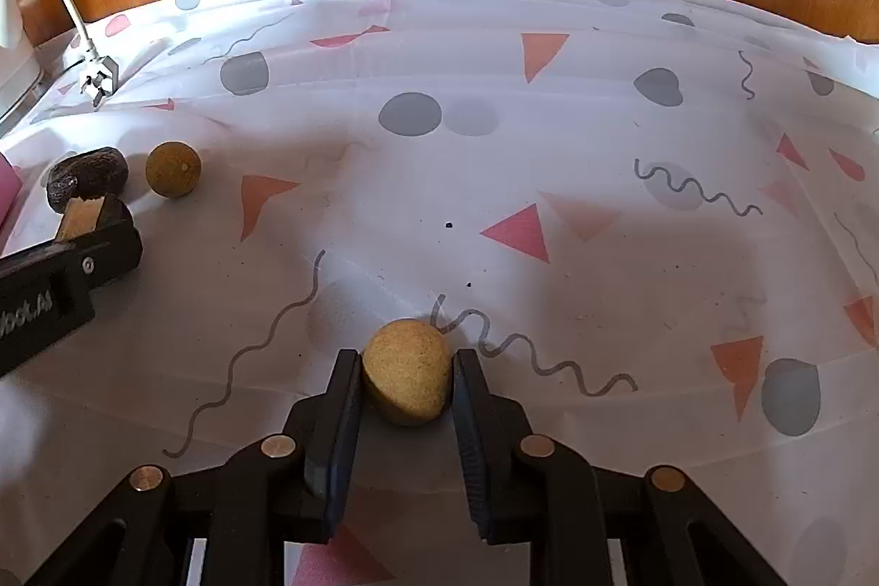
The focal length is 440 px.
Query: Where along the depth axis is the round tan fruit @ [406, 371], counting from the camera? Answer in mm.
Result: Around 108 mm.
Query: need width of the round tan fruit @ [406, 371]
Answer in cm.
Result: About 2.3 cm, judging by the image.
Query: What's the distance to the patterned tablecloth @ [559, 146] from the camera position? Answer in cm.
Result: I'd estimate 18.5 cm.
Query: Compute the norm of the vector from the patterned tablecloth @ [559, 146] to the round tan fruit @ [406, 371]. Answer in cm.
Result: 12.8 cm
